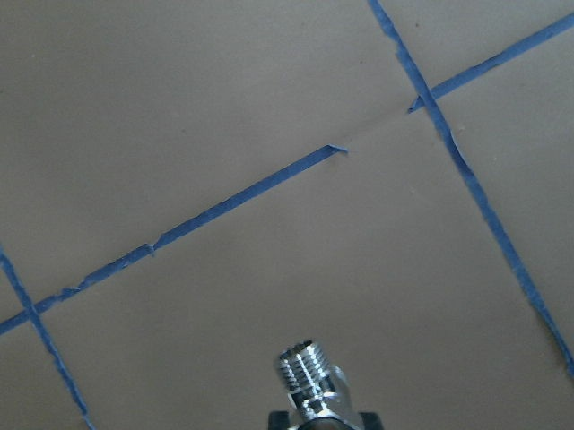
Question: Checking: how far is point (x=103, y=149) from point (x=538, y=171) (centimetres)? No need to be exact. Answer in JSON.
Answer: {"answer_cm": 37}

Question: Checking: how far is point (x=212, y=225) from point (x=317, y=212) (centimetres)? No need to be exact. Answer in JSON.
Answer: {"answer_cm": 9}

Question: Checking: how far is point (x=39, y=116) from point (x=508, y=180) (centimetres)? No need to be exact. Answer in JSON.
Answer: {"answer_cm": 41}

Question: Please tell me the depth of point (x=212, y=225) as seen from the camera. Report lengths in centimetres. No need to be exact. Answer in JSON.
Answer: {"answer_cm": 36}

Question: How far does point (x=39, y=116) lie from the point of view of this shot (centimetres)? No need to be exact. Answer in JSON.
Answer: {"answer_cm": 37}

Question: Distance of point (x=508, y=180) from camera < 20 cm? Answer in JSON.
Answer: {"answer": false}

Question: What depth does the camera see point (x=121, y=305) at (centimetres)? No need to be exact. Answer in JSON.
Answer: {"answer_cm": 37}

